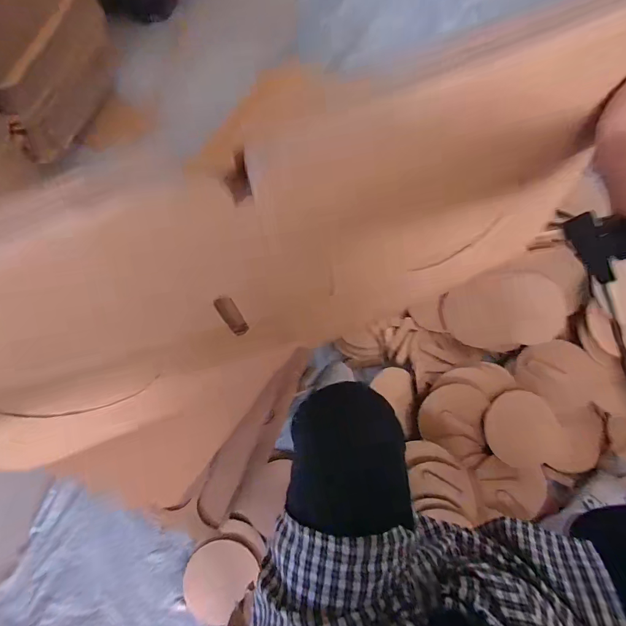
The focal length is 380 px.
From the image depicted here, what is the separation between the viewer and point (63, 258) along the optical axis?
0.49 metres

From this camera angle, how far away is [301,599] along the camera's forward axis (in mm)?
378

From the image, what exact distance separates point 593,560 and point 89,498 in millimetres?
938

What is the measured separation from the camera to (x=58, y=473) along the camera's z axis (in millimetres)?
839

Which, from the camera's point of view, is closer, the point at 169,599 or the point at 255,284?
the point at 255,284

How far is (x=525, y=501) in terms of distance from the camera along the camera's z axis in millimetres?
825

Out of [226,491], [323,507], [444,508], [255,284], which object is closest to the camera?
[323,507]

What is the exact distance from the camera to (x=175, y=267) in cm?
65.1

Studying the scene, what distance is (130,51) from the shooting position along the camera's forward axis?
100.8cm

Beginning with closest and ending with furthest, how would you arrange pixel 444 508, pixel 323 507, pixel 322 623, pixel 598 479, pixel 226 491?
pixel 322 623 < pixel 323 507 < pixel 226 491 < pixel 444 508 < pixel 598 479

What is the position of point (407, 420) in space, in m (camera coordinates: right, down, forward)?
(0.214, 0.242, 0.853)

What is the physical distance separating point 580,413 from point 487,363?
0.25m

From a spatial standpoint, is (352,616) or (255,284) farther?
(255,284)

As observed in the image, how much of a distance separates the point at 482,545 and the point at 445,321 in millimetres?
502

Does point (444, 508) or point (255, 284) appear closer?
point (255, 284)

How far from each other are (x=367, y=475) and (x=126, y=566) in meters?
0.71

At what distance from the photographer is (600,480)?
0.93m

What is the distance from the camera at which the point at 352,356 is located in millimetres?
902

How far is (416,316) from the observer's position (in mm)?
899

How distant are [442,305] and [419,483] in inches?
15.62

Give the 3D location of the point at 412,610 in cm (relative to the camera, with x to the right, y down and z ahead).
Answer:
(10.0, 29.9, 37.9)

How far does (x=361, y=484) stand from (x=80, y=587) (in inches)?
30.56

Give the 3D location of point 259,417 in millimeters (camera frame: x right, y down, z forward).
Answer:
(-102, 199, 716)
